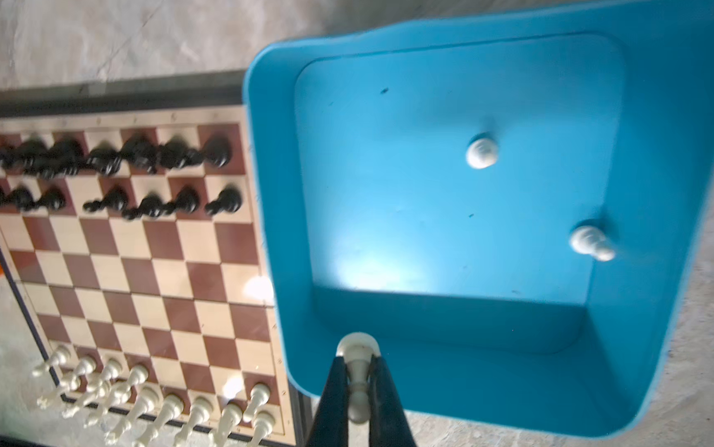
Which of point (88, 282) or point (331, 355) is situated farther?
point (88, 282)

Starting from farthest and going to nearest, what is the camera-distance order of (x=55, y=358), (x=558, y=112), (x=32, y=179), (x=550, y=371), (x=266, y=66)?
1. (x=55, y=358)
2. (x=32, y=179)
3. (x=550, y=371)
4. (x=558, y=112)
5. (x=266, y=66)

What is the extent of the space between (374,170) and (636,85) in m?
0.14

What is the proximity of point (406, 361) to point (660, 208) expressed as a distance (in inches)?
6.11

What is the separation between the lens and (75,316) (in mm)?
264

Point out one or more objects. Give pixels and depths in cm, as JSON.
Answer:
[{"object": "blue tray", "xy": [422, 182], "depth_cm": 17.6}, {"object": "board", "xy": [143, 247], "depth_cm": 22.1}]

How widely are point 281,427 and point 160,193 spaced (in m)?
0.21

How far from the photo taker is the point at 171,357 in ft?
0.84

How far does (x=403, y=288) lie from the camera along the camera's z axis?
0.661 ft

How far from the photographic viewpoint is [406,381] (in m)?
0.18

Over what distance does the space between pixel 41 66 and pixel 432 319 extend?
0.34 m

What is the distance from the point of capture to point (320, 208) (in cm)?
19.4

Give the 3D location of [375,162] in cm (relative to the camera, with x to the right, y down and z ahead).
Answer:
(1.2, -3.6, 17.7)

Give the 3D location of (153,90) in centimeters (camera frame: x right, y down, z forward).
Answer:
(-14.4, -8.9, 19.5)

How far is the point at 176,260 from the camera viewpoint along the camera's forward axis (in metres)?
0.22

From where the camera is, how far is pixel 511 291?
186mm

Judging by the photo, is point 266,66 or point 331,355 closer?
point 266,66

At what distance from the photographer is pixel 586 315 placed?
180mm
